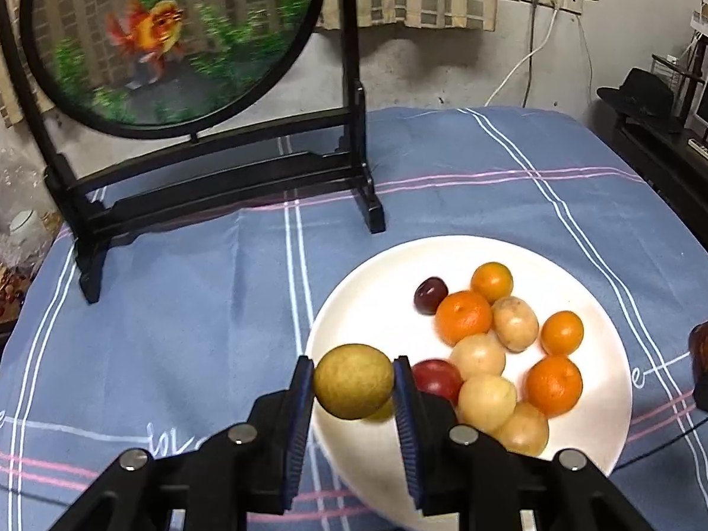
Compared with the spot now at the image centre, does the orange fruit at (464, 312) slip out of the picture later or earlier when the camera turns right?
a: earlier
b: later
Answer: b
If this picture were rotated 180 degrees, would the olive-green round fruit at (352, 376) end up to the left or right of the orange fruit at (464, 312)?
a: right
b: left
Answer: a
